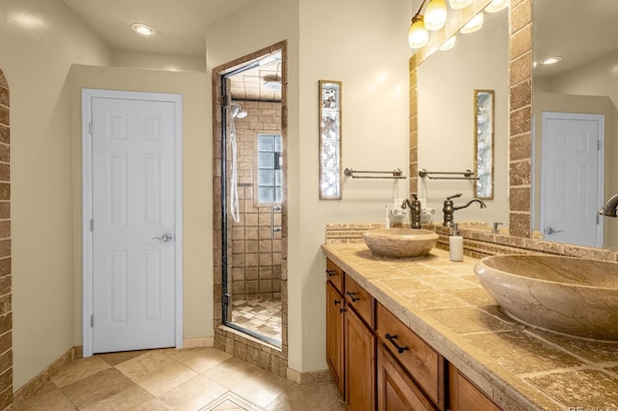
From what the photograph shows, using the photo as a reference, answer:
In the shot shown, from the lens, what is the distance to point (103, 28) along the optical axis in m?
2.90

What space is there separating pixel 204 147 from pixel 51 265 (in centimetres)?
137

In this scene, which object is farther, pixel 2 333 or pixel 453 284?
pixel 2 333

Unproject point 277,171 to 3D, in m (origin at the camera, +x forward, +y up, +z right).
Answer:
(3.95, 0.40, -0.38)

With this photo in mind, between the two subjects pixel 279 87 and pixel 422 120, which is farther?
pixel 279 87

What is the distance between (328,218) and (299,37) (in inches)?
47.4

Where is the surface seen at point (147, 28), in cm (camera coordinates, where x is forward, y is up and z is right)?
(291, 156, -142)

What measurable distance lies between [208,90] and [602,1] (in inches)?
98.0

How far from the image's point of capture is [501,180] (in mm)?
1531

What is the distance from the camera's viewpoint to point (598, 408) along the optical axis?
1.55 feet

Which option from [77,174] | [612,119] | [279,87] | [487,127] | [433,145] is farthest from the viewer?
[279,87]

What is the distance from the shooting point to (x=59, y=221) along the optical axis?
241 cm

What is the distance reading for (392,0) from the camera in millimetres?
2265

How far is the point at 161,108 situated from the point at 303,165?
1.39 meters

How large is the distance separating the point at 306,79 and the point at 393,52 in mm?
664

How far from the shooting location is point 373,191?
2.28 metres

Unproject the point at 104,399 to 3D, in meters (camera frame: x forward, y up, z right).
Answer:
(2.06, -1.22, -1.28)

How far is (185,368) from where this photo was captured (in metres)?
2.42

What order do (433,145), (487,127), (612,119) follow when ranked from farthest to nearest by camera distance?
(433,145) → (487,127) → (612,119)

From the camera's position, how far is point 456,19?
6.03 feet

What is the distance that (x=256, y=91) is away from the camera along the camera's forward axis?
3553 mm

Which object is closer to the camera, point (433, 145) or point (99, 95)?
point (433, 145)

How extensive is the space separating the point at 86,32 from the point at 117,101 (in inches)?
30.5
